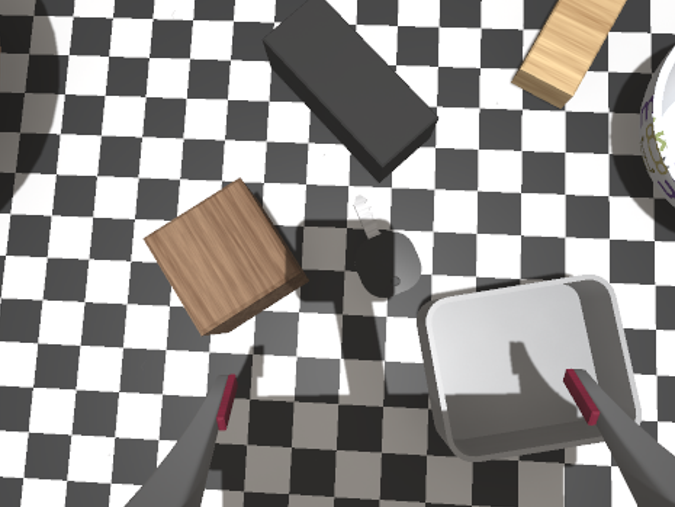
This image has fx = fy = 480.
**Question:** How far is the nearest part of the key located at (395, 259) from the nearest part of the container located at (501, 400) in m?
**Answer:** 0.009

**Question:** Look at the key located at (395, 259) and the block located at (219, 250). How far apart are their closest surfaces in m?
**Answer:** 0.020

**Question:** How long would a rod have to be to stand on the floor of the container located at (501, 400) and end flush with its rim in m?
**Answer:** 0.024

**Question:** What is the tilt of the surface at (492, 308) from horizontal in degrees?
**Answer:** 0

